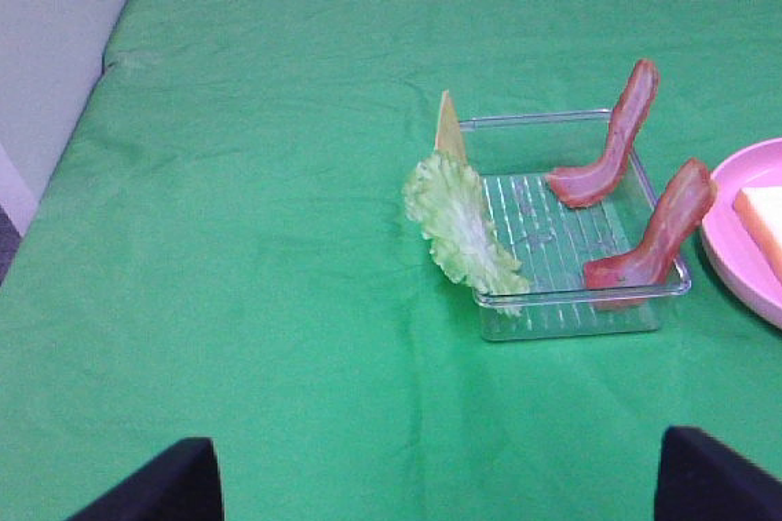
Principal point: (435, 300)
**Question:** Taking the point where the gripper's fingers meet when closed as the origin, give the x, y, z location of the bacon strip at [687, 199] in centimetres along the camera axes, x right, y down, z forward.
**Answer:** 15.6, -9.4, 30.0

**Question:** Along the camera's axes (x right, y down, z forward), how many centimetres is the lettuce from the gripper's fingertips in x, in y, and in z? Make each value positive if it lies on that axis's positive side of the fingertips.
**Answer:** 0.7, -9.6, 31.6

